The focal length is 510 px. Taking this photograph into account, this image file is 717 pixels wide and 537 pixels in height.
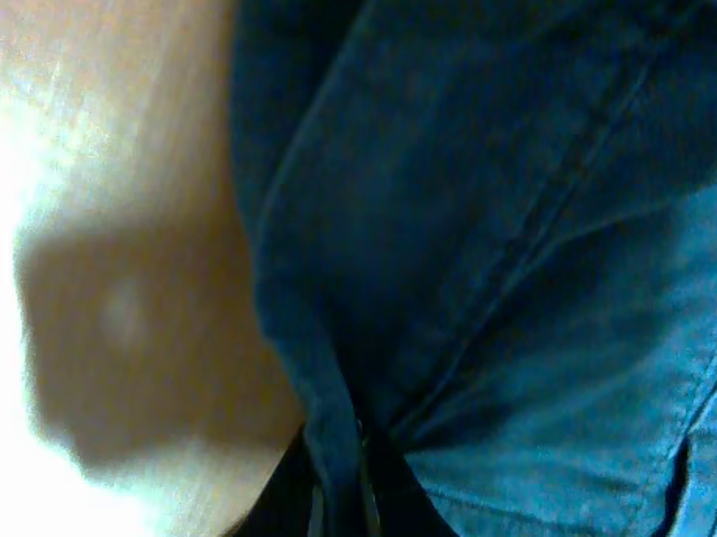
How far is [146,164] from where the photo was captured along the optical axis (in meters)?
0.073

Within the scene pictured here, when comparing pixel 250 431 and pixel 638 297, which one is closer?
pixel 250 431

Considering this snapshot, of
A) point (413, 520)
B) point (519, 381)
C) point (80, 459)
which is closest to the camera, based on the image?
point (413, 520)

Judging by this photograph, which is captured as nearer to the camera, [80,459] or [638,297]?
[80,459]

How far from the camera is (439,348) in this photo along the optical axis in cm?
10.0

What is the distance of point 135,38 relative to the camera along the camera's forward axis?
0.223 feet

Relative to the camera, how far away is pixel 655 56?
0.311ft

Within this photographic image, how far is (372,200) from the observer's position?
3.48 inches

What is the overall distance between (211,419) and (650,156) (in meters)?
0.098

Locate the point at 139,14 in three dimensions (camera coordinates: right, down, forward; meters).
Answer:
(-0.030, -0.035, 0.068)

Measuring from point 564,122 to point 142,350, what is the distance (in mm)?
85

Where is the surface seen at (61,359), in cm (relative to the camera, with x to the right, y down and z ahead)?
(-4.7, 1.4, 7.8)

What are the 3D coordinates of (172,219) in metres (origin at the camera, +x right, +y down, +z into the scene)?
(-0.028, -0.007, 0.076)

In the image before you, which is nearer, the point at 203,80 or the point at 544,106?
the point at 203,80

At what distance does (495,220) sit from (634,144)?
0.032 metres

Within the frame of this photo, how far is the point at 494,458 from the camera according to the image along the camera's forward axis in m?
0.112

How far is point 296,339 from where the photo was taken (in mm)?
88

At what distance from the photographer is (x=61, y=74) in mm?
66

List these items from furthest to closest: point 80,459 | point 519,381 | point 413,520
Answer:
1. point 519,381
2. point 80,459
3. point 413,520

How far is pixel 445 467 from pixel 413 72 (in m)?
0.079

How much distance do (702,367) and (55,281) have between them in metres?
0.143

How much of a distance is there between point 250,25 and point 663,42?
0.075 metres

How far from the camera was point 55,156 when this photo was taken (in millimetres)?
69
